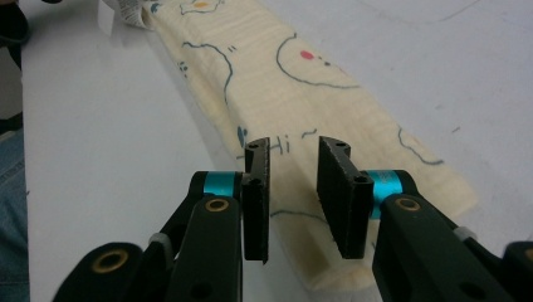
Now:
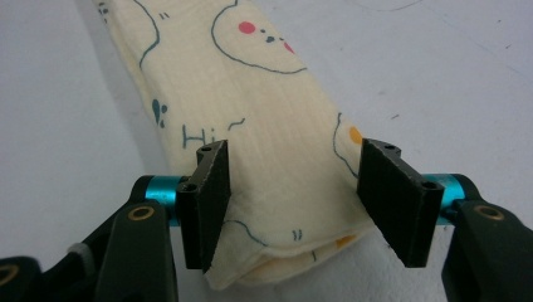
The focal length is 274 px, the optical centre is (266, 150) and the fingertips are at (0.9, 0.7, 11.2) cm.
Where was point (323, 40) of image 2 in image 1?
[374, 62]
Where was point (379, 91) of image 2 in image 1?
[436, 105]
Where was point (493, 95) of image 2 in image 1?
out of view
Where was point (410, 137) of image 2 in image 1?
[475, 149]
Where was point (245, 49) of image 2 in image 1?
[309, 72]
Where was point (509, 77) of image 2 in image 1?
out of view
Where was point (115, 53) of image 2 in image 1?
[194, 102]
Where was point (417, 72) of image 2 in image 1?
[477, 80]
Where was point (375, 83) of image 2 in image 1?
[431, 98]
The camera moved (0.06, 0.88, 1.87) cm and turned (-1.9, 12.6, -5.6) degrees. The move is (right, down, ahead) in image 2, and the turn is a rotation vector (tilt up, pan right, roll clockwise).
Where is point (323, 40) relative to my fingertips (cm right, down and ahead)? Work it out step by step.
Match in image 1: (374, 62)
Lens distortion: small
Corrected for the turn = (374, 62) rotated by (1.9, -12.6, 5.6) degrees = (318, 65)
Disparity in y = 65 - 40 = 25 px
Pixels from centre = 65 - 150 = -85 px
Depth = (focal length · move down - pixels from centre · move ahead) / disparity = (274 · 0.88 - (-85) · 1.87) / 25 = (241.12 - (-158.95)) / 25 = 400.07 / 25 = 16.0 cm
Right of the camera = (x - centre x) · depth / focal length = (323 - 266) · 16.0 / 274 = 3.3 cm
Down from the camera = (y - centre y) · depth / focal length = (40 - 150) · 16.0 / 274 = -6.4 cm
From the fingertips = (right, down, depth) - fingertips = (3.3, -6.4, 16.0) - (0.9, 0.7, 11.2) = (2.4, -7.1, 4.8) cm
Between the fingers? no
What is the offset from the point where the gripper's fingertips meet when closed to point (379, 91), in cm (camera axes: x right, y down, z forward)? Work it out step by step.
Match in image 1: (436, 105)
Lens distortion: small
Corrected for the turn = (436, 105) rotated by (1.9, -12.6, 5.6) degrees = (366, 113)
Disparity in y = 113 - 91 = 22 px
Pixels from centre = 113 - 150 = -37 px
Depth = (focal length · move down - pixels from centre · move ahead) / disparity = (274 · 0.88 - (-37) · 1.87) / 22 = (241.12 - (-69.19)) / 22 = 310.31 / 22 = 14.1 cm
Right of the camera = (x - centre x) · depth / focal length = (379 - 266) · 14.1 / 274 = 5.8 cm
Down from the camera = (y - centre y) · depth / focal length = (91 - 150) · 14.1 / 274 = -3.0 cm
From the fingertips = (right, down, depth) - fingertips = (5.8, -3.0, 14.1) - (0.9, 0.7, 11.2) = (4.9, -3.7, 2.9) cm
Between the fingers? no
